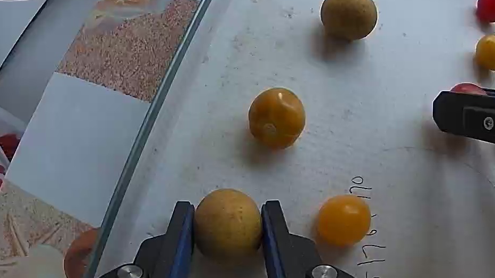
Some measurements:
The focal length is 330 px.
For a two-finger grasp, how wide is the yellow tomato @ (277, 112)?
About 2.2 centimeters, judging by the image.
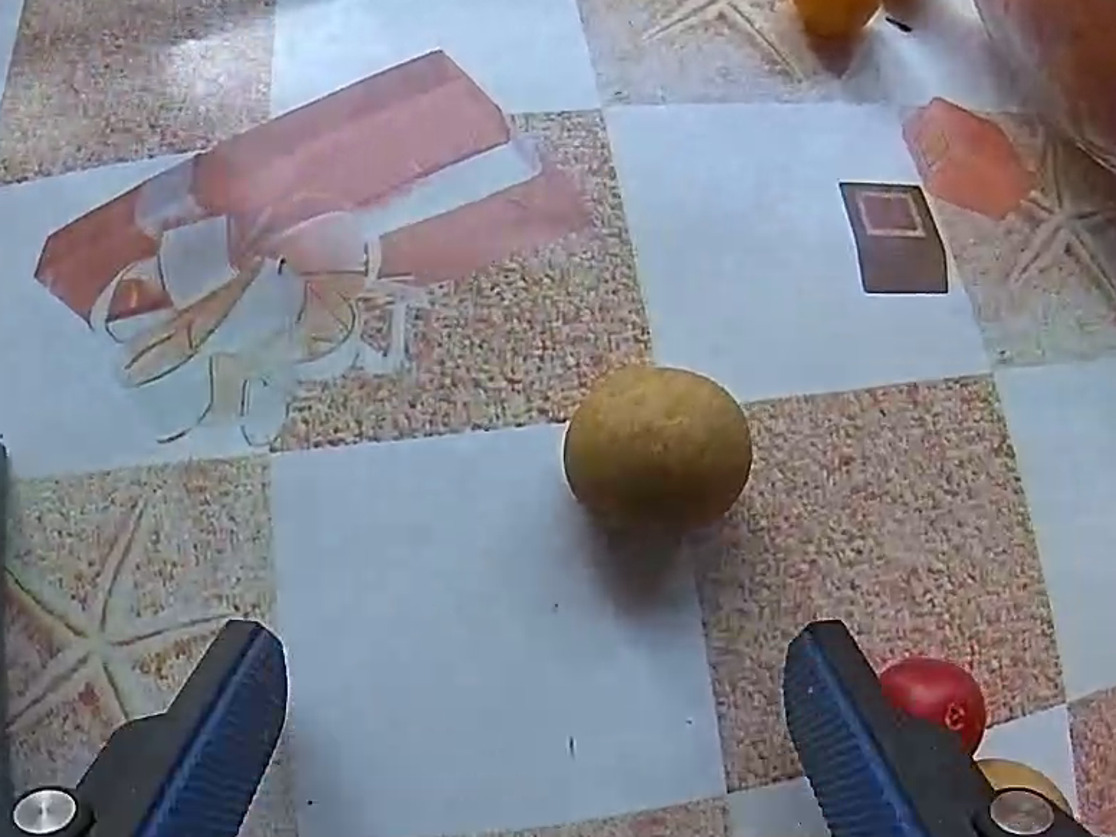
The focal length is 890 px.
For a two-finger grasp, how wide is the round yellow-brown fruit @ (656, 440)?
About 2.7 centimeters, judging by the image.
